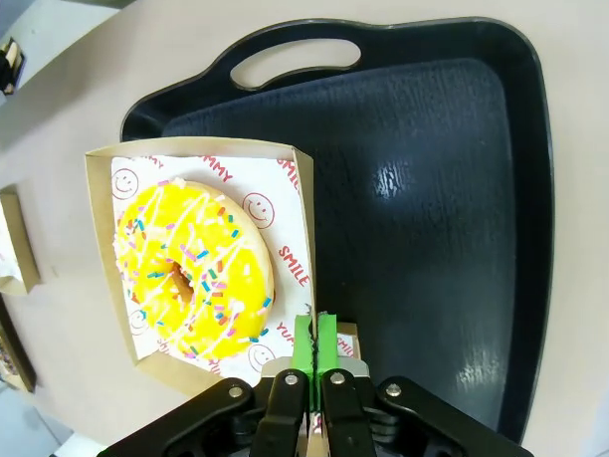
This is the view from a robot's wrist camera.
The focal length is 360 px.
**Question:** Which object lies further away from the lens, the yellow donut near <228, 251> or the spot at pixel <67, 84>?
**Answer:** The spot at pixel <67, 84>

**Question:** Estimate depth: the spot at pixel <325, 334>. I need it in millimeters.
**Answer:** 124 mm

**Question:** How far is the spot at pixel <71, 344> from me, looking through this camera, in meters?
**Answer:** 0.417 m

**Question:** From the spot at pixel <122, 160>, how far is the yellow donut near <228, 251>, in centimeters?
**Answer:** 7.9 cm

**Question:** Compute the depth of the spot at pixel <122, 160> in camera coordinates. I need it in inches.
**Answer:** 6.5 in

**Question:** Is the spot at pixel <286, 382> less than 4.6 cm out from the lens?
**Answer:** No

